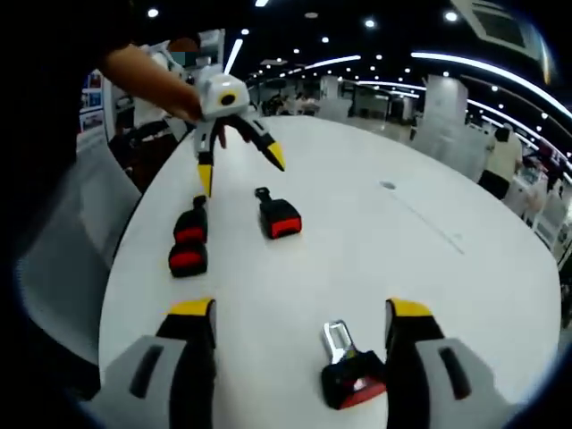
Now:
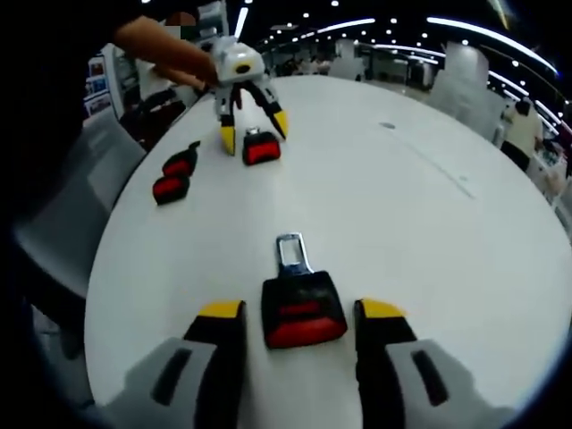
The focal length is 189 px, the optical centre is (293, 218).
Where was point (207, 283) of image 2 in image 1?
[259, 367]
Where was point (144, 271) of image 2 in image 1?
hidden
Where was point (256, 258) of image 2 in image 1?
[302, 341]
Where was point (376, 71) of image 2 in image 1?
[358, 107]
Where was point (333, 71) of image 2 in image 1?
[322, 112]
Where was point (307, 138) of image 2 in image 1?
[317, 203]
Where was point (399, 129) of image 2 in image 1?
[397, 188]
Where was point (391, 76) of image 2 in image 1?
[371, 112]
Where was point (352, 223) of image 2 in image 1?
[376, 300]
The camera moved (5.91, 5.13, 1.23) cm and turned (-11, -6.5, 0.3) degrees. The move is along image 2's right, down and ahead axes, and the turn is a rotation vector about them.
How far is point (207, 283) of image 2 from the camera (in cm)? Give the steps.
Match in image 1: (259, 367)
Lens distortion: too large to triangulate
Depth by eye ≈ 14.2 cm
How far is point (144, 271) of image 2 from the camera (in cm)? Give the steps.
Match in image 1: hidden, so can't triangulate
Depth by eye ≈ 15.0 cm
